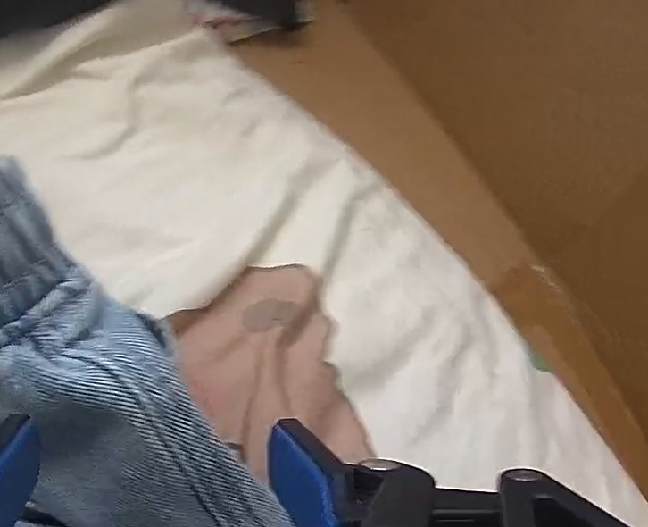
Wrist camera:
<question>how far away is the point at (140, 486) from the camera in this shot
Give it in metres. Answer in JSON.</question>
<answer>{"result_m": 0.181}</answer>
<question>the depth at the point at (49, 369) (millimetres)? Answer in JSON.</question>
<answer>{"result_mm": 172}</answer>
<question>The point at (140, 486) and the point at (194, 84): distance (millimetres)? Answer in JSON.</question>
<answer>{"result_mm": 336}</answer>
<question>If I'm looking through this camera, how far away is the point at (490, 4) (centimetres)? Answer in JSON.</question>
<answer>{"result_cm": 48.8}</answer>
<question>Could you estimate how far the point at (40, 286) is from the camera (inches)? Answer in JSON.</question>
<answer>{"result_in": 7.1}</answer>
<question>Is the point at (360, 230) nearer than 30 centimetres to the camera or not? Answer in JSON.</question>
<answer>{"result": false}</answer>
